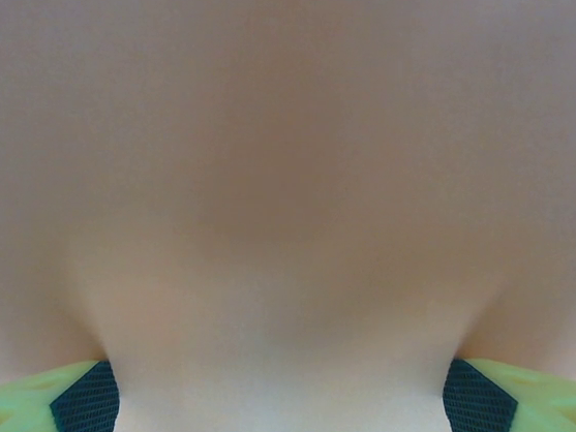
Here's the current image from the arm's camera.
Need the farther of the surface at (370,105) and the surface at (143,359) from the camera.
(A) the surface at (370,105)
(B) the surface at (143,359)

B

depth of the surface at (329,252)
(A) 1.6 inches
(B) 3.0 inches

B

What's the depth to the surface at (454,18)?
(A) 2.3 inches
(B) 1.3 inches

A

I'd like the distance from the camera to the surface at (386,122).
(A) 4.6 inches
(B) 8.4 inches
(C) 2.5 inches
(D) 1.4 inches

C

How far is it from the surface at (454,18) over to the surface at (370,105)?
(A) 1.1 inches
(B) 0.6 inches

B

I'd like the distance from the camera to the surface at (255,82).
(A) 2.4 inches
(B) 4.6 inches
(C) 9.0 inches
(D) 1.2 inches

A

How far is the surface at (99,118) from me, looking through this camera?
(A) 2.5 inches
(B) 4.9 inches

A

